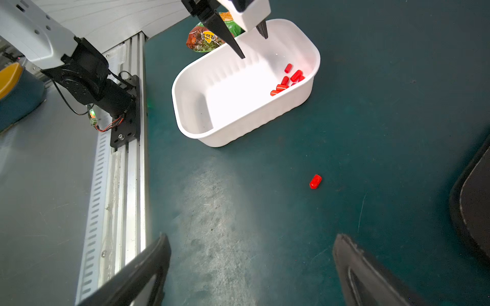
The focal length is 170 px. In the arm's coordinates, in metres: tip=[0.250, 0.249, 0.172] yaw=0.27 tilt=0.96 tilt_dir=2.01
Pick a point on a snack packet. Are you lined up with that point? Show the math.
Snack packet: at (203, 41)
Going straight down, the gripper lands at: (275, 246)
Error right in the image ≈ -0.143 m
Error up in the image ≈ 0.399 m
Image right, in the arm's axes = (cos(yaw), sin(yaw)) = (cos(0.27), sin(0.27)) = (0.964, 0.267)
Image up, in the arm's axes = (-sin(yaw), cos(yaw)) = (-0.267, 0.964)
Move = error right · image right + error up · image up = -0.143 · (0.964, 0.267) + 0.399 · (-0.267, 0.964) = (-0.244, 0.346) m
New position = tip + move = (0.250, 0.249) + (-0.244, 0.346) = (0.006, 0.595) m
Length of the move = √((-0.244)² + 0.346²) = 0.423 m
Lined up (within 0.02 m)? 0.423 ≥ 0.02, so no
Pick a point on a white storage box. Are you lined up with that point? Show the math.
White storage box: at (225, 103)
Going straight down, the gripper lands at: (275, 246)
Error right in the image ≈ -0.091 m
Error up in the image ≈ 0.250 m
Image right, in the arm's axes = (cos(yaw), sin(yaw)) = (cos(0.27), sin(0.27)) = (0.964, 0.267)
Image up, in the arm's axes = (-sin(yaw), cos(yaw)) = (-0.267, 0.964)
Move = error right · image right + error up · image up = -0.091 · (0.964, 0.267) + 0.250 · (-0.267, 0.964) = (-0.154, 0.217) m
New position = tip + move = (0.250, 0.249) + (-0.154, 0.217) = (0.096, 0.466) m
Length of the move = √((-0.154)² + 0.217²) = 0.266 m
Lined up (within 0.02 m)? 0.266 ≥ 0.02, so no
